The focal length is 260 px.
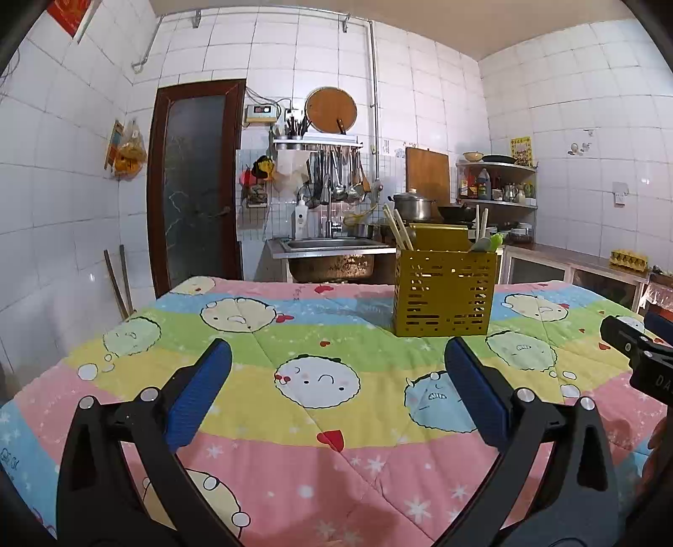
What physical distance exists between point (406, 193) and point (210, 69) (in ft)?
5.32

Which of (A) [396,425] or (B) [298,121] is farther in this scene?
(B) [298,121]

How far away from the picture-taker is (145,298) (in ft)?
4.75

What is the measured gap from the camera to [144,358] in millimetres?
254

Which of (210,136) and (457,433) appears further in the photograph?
(210,136)

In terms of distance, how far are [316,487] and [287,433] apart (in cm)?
6.2

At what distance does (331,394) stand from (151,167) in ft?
5.89

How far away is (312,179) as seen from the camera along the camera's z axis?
62.75 inches

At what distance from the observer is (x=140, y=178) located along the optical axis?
1285 mm

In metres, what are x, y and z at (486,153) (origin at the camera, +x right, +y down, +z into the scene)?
(1.483, -1.125, 2.076)

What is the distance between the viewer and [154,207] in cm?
137.2

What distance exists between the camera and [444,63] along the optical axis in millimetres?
1751

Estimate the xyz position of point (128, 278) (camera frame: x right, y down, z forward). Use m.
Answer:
(-1.437, 0.072, 1.378)

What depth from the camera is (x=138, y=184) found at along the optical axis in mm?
1288

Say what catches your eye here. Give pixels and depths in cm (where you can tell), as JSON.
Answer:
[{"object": "green-handled utensil", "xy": [493, 242], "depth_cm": 33.0}, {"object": "yellow slotted utensil holder", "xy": [445, 291], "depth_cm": 35.1}, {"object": "cartoon-print quilt", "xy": [295, 337], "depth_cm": 36.3}, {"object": "steel sink", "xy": [335, 245]}]

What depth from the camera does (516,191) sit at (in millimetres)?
1698

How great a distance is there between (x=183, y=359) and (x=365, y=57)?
7.304ft

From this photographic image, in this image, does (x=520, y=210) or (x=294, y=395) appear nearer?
(x=294, y=395)
